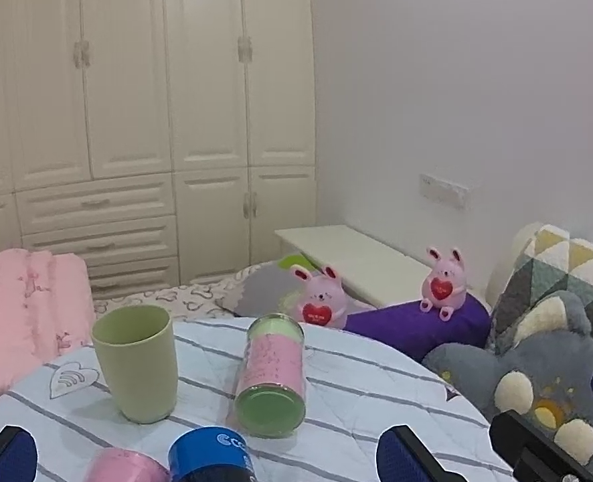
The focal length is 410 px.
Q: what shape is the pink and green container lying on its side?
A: a cylinder
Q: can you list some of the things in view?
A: green cup, pink and green container, pink bunny figures, grey plush toy, white cupboards
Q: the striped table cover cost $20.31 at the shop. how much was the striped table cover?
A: the striped table cover cost $20.31.
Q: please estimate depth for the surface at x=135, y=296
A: 62.4 inches
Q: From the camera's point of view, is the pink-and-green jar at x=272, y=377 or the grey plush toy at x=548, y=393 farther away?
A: The grey plush toy
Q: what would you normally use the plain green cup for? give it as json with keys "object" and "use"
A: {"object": "green cup", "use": "holding drinks"}
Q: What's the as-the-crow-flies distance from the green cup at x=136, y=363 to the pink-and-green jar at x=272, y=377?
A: 4.7 inches
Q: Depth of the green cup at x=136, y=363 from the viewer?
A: 12.7 inches
